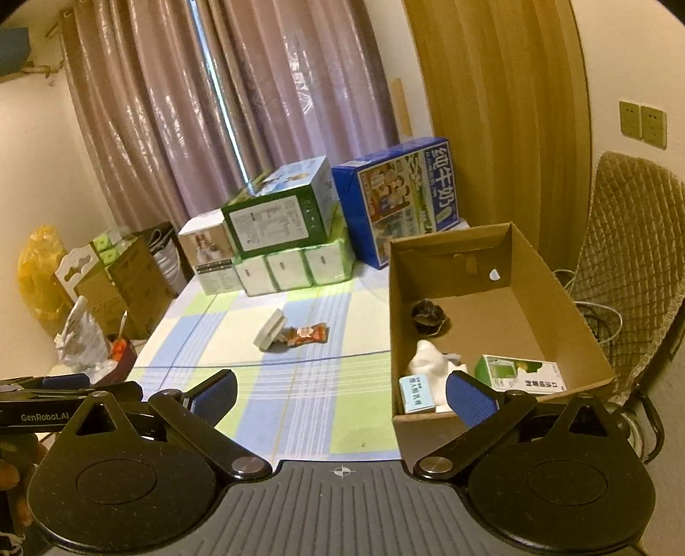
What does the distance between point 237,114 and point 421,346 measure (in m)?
1.515

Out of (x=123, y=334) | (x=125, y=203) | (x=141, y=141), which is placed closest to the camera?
(x=123, y=334)

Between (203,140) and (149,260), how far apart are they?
2.282 ft

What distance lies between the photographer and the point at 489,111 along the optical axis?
65.2 centimetres

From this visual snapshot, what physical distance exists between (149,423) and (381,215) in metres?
0.621

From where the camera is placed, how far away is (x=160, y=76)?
1.212 m

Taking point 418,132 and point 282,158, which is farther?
point 282,158

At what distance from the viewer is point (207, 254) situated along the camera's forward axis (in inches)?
28.25

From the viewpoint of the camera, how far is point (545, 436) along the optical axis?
0.192 ft

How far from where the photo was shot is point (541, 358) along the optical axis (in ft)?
1.301

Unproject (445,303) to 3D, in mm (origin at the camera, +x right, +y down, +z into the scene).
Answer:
(183, 14, 552)

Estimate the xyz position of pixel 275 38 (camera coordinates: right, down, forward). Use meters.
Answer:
(-0.330, -1.246, 1.156)

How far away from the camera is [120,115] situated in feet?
4.330

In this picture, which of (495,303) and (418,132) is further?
(418,132)

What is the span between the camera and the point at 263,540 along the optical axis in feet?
0.123

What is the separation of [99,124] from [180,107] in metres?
0.655

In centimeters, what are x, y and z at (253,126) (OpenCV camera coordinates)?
(-45.1, -84.8, 140.5)

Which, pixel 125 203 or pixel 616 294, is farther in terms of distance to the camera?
pixel 125 203

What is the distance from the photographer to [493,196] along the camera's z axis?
786 millimetres

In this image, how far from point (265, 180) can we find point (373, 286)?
0.356m

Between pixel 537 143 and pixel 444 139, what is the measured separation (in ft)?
0.986

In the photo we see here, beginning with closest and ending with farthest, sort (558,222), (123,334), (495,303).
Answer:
(495,303) < (558,222) < (123,334)

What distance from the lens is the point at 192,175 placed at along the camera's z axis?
1556 millimetres
